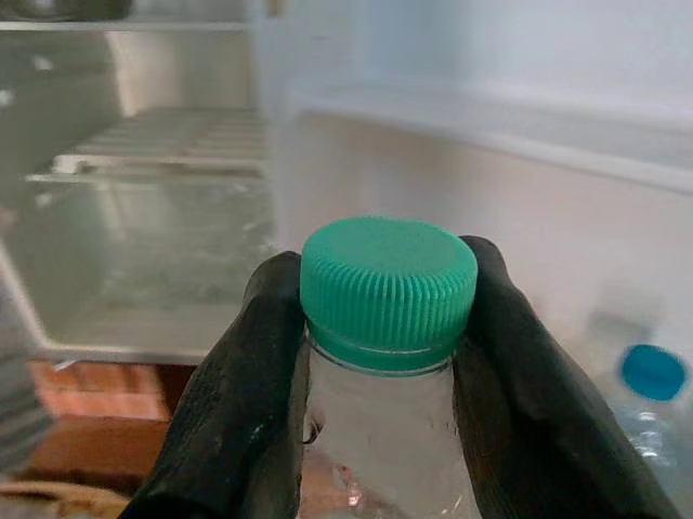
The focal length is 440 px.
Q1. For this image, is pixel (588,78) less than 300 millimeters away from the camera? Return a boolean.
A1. True

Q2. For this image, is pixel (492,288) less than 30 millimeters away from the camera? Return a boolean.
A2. False

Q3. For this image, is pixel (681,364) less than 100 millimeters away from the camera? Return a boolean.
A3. False

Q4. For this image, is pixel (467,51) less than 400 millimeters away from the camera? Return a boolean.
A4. True

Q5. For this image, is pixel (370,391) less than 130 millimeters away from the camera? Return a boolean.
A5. True

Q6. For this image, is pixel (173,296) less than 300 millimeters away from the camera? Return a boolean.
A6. False

